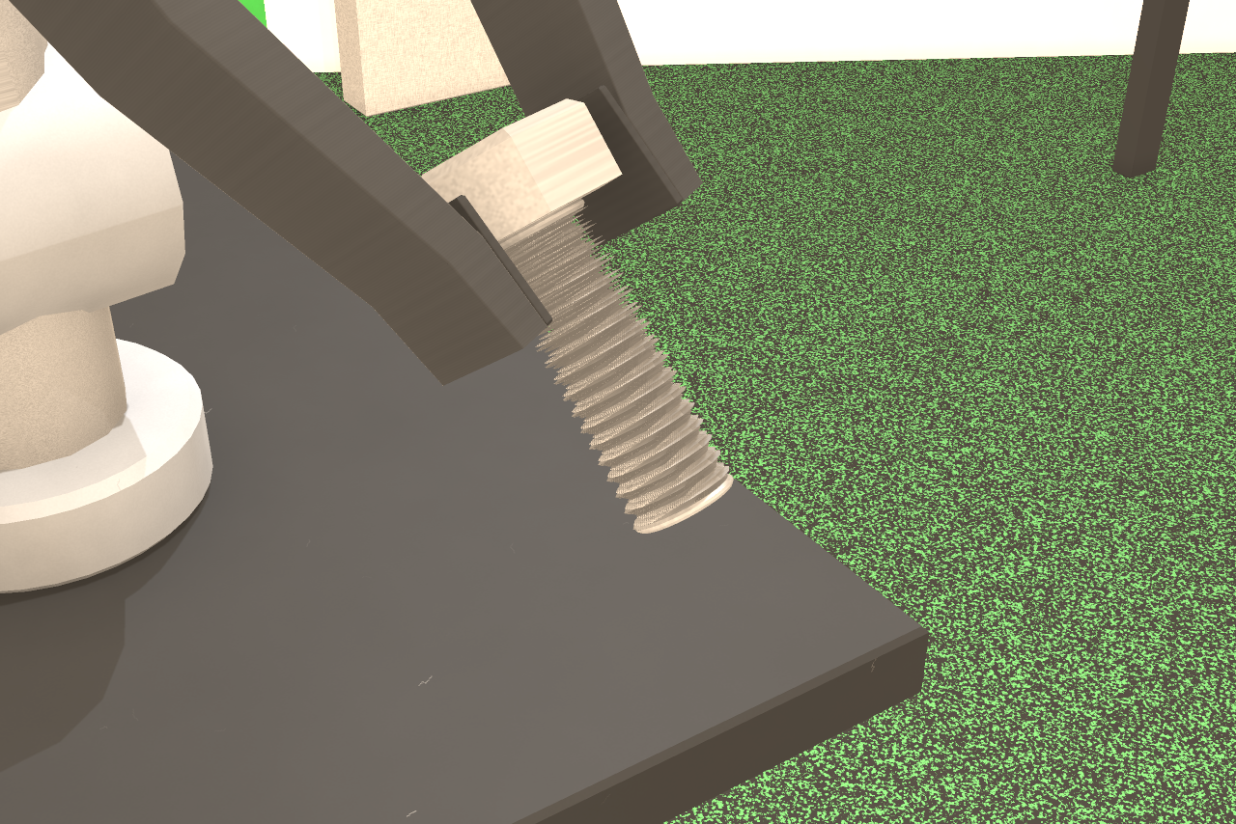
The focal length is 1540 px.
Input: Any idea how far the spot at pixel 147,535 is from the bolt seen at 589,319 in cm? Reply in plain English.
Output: As the crow flies, the spot at pixel 147,535 to the bolt seen at 589,319 is 31.7 centimeters.
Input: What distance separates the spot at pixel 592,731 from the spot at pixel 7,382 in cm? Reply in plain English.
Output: Measured point to point, the spot at pixel 592,731 and the spot at pixel 7,382 are 22.0 centimeters apart.
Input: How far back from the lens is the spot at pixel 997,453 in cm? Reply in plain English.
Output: As far as I can tell, the spot at pixel 997,453 is 221.0 centimeters from the camera.
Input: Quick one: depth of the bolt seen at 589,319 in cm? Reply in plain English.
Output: The bolt seen at 589,319 lies at roughly 25.5 centimeters from the camera.
